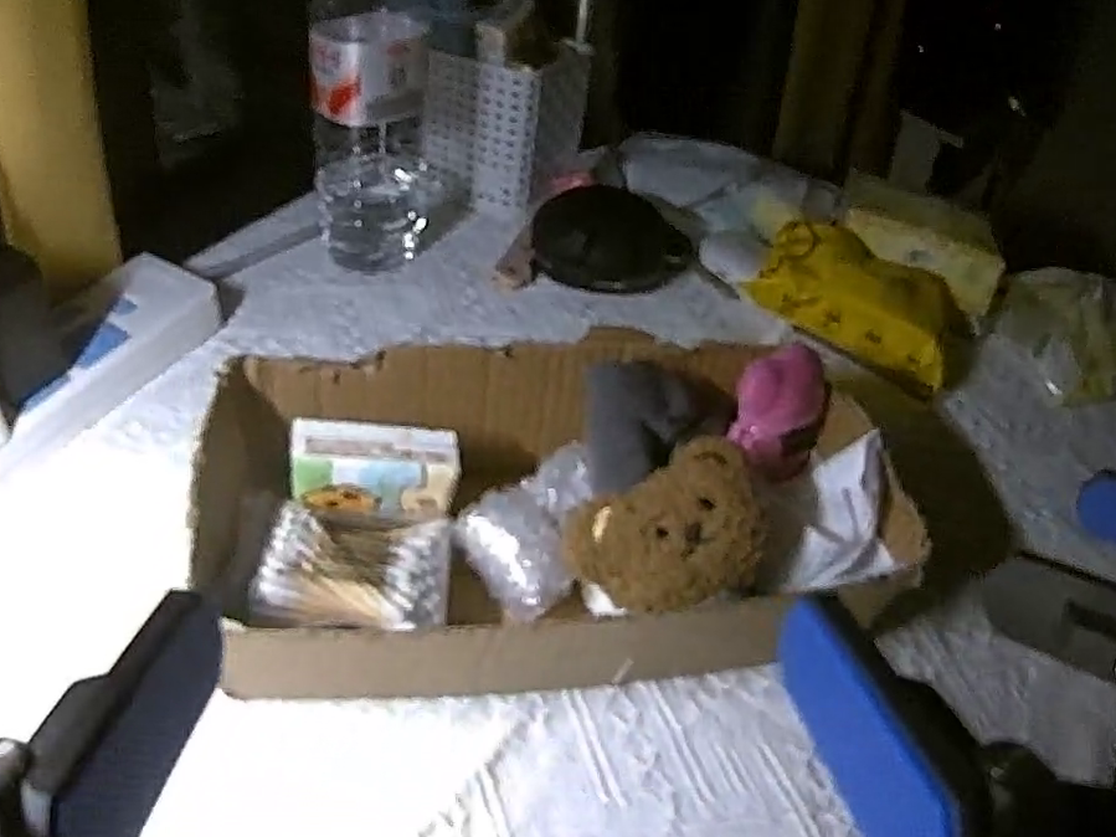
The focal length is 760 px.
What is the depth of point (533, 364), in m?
0.321
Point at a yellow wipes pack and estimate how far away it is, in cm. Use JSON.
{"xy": [855, 298], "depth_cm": 41.5}
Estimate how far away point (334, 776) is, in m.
0.240
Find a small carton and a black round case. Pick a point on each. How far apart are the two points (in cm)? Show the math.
Small carton: at (374, 472), depth ≈ 29.2 cm
Black round case: at (607, 236), depth ≈ 45.0 cm
Gap across the image ≈ 17.1 cm
Depth gap = 45.0 − 29.2 = 15.8 cm
Total distance = √(gap across the image² + depth gap²) = √(17.1² + 15.8²) = 23.3 cm
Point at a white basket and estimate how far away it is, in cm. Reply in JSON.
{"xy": [502, 118], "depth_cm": 49.1}
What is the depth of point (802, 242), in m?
0.451
